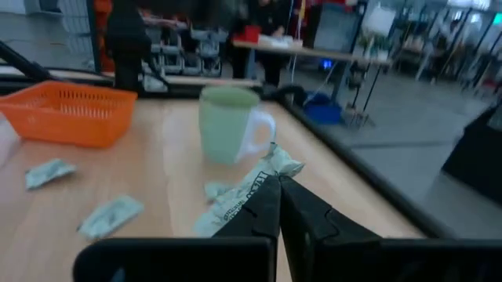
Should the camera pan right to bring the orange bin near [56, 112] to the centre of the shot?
no
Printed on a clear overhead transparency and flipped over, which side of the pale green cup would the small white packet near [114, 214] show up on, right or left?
right
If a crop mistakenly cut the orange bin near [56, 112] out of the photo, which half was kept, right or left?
right
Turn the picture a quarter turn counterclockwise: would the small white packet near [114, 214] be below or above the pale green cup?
below
